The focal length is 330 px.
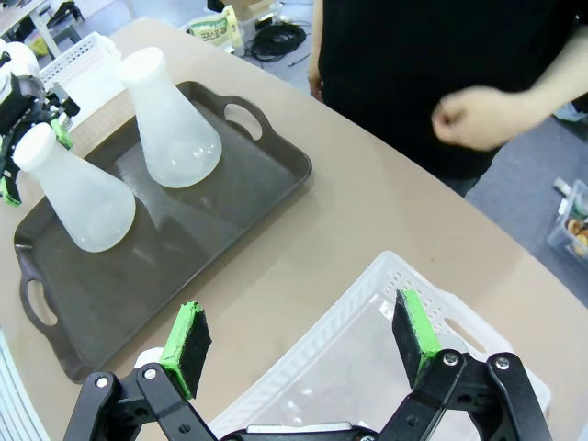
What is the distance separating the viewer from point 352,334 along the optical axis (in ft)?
1.06

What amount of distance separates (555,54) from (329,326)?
1.411 feet

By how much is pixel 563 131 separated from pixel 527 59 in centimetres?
172.1

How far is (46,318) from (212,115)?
1.237 feet

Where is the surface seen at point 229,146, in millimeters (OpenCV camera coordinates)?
(-89, -112, 438)

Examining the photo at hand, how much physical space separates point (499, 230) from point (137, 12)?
11.123ft

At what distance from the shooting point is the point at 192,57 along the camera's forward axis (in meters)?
0.55

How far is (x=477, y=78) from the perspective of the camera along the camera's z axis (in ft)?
1.10

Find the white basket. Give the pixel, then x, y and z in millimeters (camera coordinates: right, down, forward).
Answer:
(368,354), at (74, 125, 312)

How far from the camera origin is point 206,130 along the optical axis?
392mm

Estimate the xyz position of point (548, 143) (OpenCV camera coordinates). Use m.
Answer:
(1.361, -0.456, 1.368)

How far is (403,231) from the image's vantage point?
0.37 metres

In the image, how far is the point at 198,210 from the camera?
0.40 m

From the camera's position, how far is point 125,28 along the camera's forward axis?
663 millimetres

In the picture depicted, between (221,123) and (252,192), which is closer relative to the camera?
(252,192)

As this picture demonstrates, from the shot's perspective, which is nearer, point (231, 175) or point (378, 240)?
point (378, 240)

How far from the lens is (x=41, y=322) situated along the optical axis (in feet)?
1.05

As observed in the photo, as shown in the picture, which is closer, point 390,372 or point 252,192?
point 390,372
